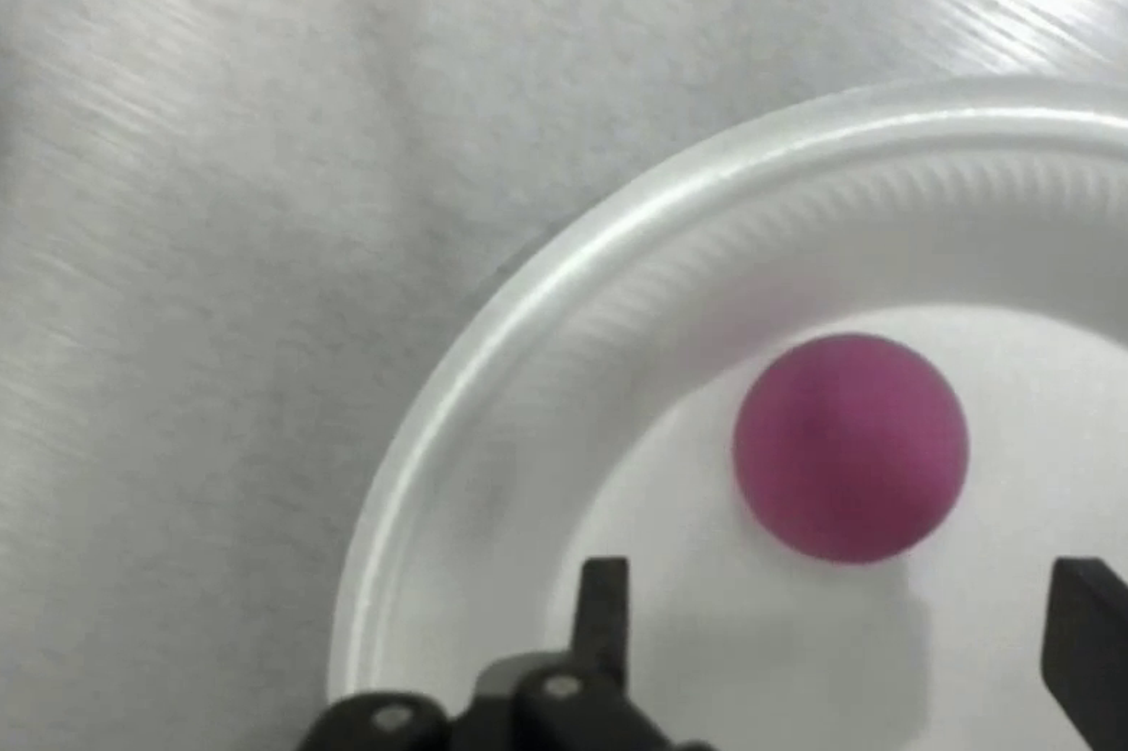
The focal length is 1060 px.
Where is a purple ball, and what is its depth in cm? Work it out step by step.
Pixel: (852, 448)
Edge pixels: (732, 448), (968, 448)
Span in the image = 968 - 732 = 236 px
True span ≈ 4.4 cm
Depth = focal length * true span / span in the image = 1060 * 4.4 / 236 = 19.8 cm
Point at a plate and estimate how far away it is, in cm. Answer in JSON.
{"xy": [1008, 117], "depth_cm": 16.9}
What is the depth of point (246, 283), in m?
0.20
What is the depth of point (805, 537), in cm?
20.2
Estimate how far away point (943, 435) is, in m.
0.20
